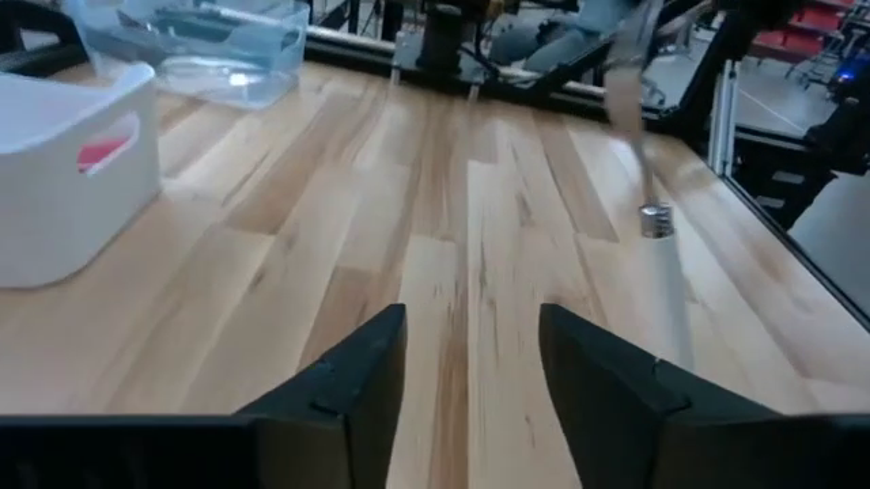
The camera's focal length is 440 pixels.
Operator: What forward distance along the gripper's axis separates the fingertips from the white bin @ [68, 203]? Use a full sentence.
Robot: The axial distance from the jaws to the white bin @ [68, 203] is 4.7 in.
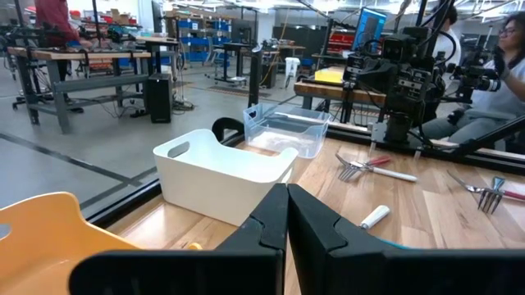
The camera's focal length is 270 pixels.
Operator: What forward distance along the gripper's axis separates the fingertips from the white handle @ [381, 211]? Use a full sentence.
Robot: The axial distance from the jaws to the white handle @ [381, 211] is 10.2 in.
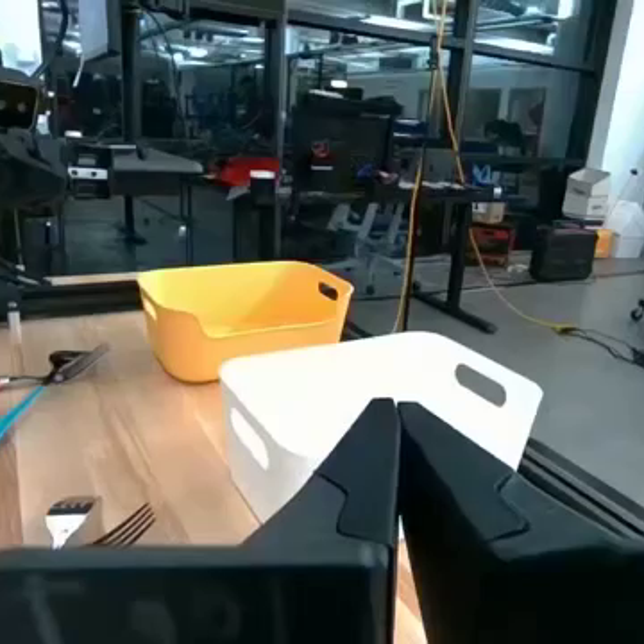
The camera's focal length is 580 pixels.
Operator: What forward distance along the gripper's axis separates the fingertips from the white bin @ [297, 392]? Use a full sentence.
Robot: The axial distance from the jaws to the white bin @ [297, 392] is 11.4 in.
